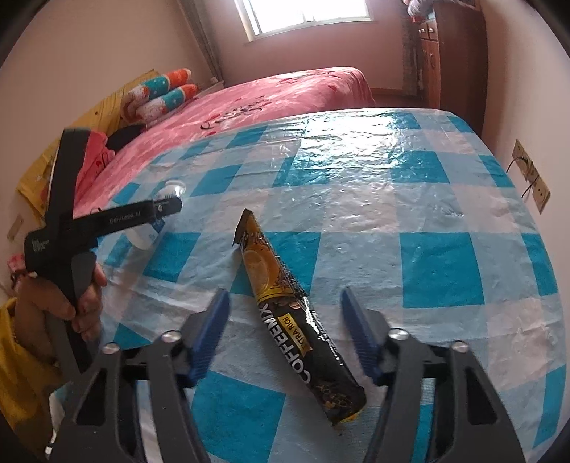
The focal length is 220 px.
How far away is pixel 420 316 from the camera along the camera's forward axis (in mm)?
103

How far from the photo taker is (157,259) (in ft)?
0.654

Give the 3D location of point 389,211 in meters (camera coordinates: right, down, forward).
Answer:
(0.080, -0.016, 0.158)

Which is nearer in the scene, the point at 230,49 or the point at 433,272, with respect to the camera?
the point at 433,272

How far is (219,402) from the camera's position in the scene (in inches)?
3.92

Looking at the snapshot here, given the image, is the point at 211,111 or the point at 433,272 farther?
the point at 211,111

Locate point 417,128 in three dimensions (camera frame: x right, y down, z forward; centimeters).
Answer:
(16.8, -13.2, 22.6)

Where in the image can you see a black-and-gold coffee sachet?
(297, 319)

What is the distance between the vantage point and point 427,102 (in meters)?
1.297

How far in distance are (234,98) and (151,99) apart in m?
1.062

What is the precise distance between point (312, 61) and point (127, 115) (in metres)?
1.985

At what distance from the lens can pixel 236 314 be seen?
138mm

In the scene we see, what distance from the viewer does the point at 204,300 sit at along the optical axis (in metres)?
0.153

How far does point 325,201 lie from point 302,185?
34 mm

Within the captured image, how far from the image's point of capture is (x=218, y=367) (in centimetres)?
11.6

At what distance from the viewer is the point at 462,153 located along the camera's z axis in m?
0.176

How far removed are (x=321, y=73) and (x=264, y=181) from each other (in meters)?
1.203
